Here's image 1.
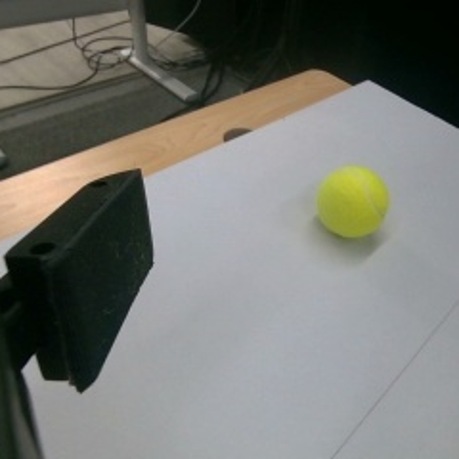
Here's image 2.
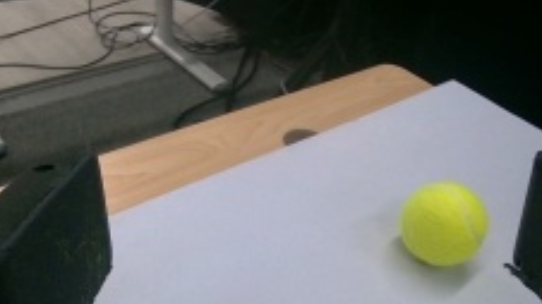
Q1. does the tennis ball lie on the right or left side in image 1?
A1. right

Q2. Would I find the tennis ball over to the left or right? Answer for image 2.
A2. right

